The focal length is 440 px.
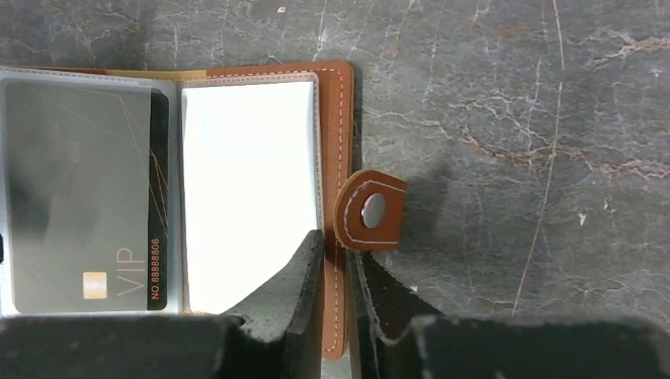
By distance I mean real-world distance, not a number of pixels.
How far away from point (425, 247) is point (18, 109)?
148 millimetres

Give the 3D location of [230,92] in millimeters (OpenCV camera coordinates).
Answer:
(-39, -36, 163)

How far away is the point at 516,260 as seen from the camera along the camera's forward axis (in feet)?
0.45

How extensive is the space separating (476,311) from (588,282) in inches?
1.37

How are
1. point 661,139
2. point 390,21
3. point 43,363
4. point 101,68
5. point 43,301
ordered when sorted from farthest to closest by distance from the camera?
point 101,68 > point 43,301 > point 390,21 > point 661,139 > point 43,363

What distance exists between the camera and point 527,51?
0.13 m

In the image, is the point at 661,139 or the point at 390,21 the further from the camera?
the point at 390,21

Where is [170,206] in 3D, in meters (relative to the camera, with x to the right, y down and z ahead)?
(-0.065, 0.007, 0.172)

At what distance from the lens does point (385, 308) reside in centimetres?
8.1

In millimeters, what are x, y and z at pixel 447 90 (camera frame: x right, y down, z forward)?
(36, -32, 139)

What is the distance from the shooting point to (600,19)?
0.12 metres

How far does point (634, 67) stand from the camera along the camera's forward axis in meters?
0.12

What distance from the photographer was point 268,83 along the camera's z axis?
0.517ft

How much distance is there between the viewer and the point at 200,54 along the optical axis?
0.560ft

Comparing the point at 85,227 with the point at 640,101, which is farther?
the point at 85,227

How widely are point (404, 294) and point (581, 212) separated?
0.07 meters

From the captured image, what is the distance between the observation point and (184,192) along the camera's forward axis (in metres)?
0.17

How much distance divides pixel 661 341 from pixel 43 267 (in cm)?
18.7

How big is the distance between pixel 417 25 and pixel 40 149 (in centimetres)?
13.8

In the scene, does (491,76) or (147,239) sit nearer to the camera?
(491,76)

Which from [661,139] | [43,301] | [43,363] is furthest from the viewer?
[43,301]

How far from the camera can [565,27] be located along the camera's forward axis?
0.13 meters
